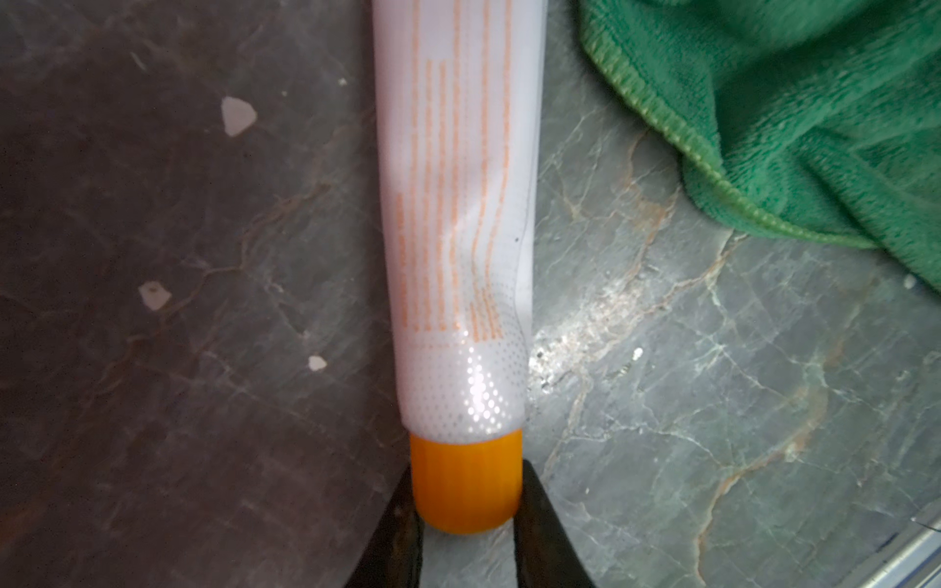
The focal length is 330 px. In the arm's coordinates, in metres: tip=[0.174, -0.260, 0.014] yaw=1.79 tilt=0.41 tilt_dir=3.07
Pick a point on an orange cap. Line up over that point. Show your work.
Orange cap: pixel (488, 488)
Going straight down, the gripper lands at: (468, 478)
Gap right in the image ~ 0.002 m
Gap up in the image ~ 0.012 m (as if seen from straight overhead; perspective puts the point's pixel below the landing spot)
Image right, in the arm's axes = (cos(yaw), sin(yaw)) = (cos(1.79), sin(1.79)) = (-0.217, 0.976)
Image up, in the arm's axes = (-sin(yaw), cos(yaw)) = (-0.976, -0.217)
Move = gap right * image right + gap up * image up = 0.002 * (-0.217, 0.976) + 0.012 * (-0.976, -0.217) = (-0.012, -0.001) m
Goal = tip + move = (0.174, -0.260) + (-0.012, -0.001) = (0.162, -0.261) m
Distance to move = sqrt((-0.012)**2 + (-0.001)**2) = 0.012 m
Lined up already (within 0.02 m)? 0.012 < 0.02, so yes
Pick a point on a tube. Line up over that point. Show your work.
Tube: pixel (458, 52)
Going straight down, the gripper lands at: (468, 478)
Gap right in the image ~ -0.004 m
Gap up in the image ~ 0.100 m
Image right, in the arm's axes = (cos(yaw), sin(yaw)) = (cos(1.79), sin(1.79)) = (-0.217, 0.976)
Image up, in the arm's axes = (-sin(yaw), cos(yaw)) = (-0.976, -0.217)
Move = gap right * image right + gap up * image up = -0.004 * (-0.217, 0.976) + 0.100 * (-0.976, -0.217) = (-0.097, -0.026) m
Goal = tip + move = (0.174, -0.260) + (-0.097, -0.026) = (0.077, -0.286) m
Distance to move = sqrt((-0.097)**2 + (-0.026)**2) = 0.100 m
Lined up already (within 0.02 m)? 0.100 >= 0.02, so no
